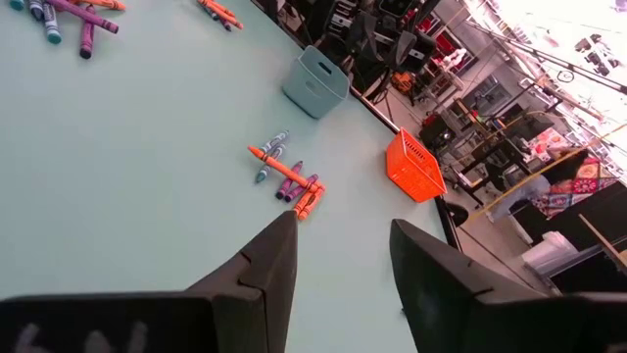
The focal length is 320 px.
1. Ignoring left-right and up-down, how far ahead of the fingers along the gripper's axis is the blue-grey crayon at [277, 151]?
27.0 centimeters from the fingertips.
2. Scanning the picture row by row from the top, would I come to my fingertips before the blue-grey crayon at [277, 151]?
No.
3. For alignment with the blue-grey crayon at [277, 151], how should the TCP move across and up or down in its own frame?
Go 5.6 centimeters left and 4.8 centimeters down.
